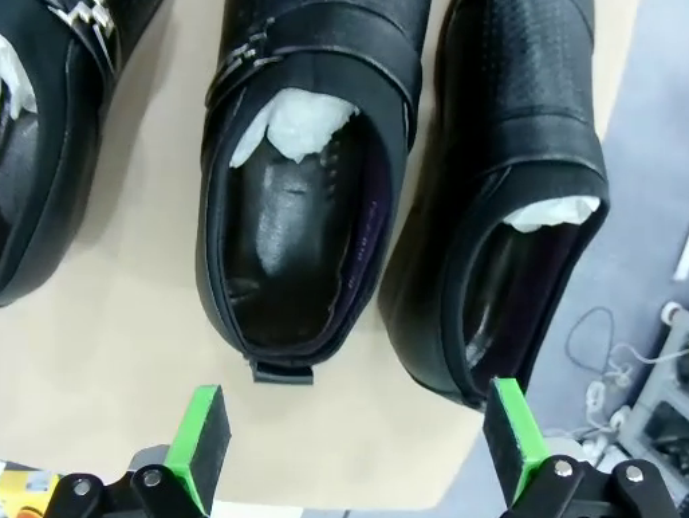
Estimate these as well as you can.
[request] Depth of the surface at (239, 34) from the viewer? No need to be exact.
[reply] 17 cm
[request] Check whether the distance from the camera to the surface at (668, 396) exceeds 100 cm. Answer yes or no.
[reply] Yes
[request] Could you estimate how far the surface at (229, 27) is from the camera? No need to be exact.
[reply] 18 cm
